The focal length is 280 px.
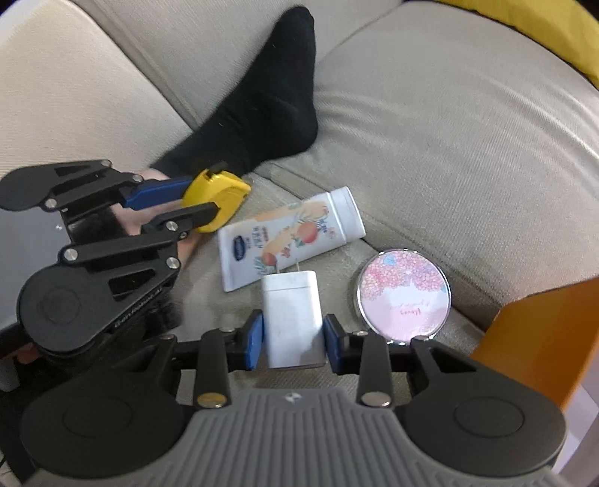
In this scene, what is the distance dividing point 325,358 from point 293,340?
0.017 metres

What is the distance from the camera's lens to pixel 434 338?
17.7 centimetres

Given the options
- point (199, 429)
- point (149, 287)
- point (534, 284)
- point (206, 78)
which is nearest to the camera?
point (199, 429)

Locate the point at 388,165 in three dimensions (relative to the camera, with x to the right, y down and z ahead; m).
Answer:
(0.078, -0.077, 0.227)

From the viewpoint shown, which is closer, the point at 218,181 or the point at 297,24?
the point at 218,181

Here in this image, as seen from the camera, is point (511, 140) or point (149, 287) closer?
point (149, 287)

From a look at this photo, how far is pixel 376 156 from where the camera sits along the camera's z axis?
234 mm

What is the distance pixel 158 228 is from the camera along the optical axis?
5.75 inches

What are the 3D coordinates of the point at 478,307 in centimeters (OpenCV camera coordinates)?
(13.4, 4.1, 17.5)

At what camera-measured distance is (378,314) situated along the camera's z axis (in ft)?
0.603

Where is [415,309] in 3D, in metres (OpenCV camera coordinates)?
(0.082, 0.040, 0.181)

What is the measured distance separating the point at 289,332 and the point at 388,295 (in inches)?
3.58

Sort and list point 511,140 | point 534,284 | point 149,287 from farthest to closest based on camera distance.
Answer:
1. point 511,140
2. point 534,284
3. point 149,287

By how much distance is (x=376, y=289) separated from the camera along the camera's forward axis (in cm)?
19.0

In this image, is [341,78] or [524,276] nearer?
[524,276]

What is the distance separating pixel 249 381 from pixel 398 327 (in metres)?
0.114

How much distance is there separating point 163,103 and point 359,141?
0.205 metres

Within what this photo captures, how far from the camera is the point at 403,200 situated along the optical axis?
0.214 m

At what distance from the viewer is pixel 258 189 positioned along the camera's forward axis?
0.257 metres

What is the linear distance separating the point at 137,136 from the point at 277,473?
294mm

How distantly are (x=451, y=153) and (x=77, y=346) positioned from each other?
0.294 metres

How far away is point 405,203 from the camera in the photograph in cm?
21.3

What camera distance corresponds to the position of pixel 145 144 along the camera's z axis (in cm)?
23.8
